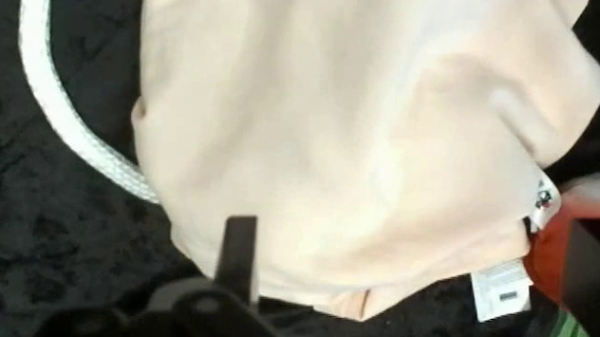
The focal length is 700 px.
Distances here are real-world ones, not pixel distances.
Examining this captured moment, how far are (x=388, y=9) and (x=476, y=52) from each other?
5.9 centimetres

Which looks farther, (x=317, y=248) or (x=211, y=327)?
(x=317, y=248)

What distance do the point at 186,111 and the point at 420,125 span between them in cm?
10.2

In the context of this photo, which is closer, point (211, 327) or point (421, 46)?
point (211, 327)

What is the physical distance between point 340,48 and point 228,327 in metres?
0.19

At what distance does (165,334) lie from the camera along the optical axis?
111 millimetres

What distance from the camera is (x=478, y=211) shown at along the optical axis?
0.32 m

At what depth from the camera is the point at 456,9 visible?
28.5cm

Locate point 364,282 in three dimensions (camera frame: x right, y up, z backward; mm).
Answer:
(29, -51, -313)

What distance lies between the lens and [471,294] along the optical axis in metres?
0.41

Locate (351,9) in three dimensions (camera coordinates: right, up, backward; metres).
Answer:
(0.021, 0.064, -0.280)

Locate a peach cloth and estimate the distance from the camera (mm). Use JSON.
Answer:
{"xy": [340, 54], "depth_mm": 283}

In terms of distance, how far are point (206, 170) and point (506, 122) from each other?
0.468 ft

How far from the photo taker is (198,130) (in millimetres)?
301

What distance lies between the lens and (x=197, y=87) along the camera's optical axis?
0.964 feet

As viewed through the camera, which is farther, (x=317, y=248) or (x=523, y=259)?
(x=523, y=259)

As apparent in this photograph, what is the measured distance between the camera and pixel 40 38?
0.33 metres

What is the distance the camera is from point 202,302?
0.396 ft

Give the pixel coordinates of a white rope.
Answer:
[36, 12]
